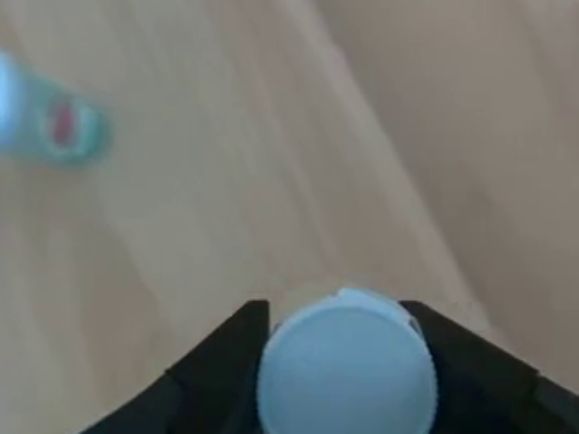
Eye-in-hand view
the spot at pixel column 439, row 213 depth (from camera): 0.225 meters
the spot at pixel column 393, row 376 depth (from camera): 0.082 meters
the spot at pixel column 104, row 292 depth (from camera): 0.196 meters
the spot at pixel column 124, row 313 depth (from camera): 0.195 meters
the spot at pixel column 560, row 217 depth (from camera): 0.220 meters
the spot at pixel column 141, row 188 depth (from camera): 0.193 meters
